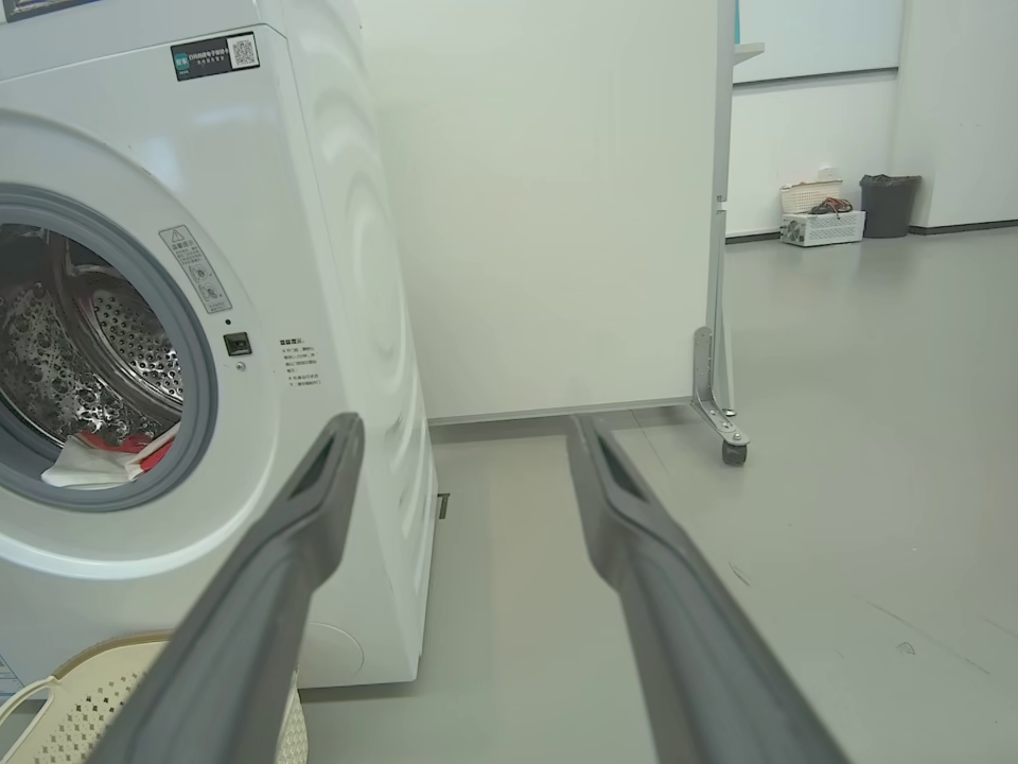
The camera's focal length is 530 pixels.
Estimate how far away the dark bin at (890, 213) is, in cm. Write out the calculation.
Physical size ~ 27.1 cm
Edge pixels: (890, 177), (890, 237)
Size in the image = 237 - 177 = 60 px
Depth = focal length * physical size / size in the image = 530 * 27.1 / 60 = 239.4 cm
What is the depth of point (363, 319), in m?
0.568
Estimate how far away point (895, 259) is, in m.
2.223
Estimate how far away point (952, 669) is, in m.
0.591
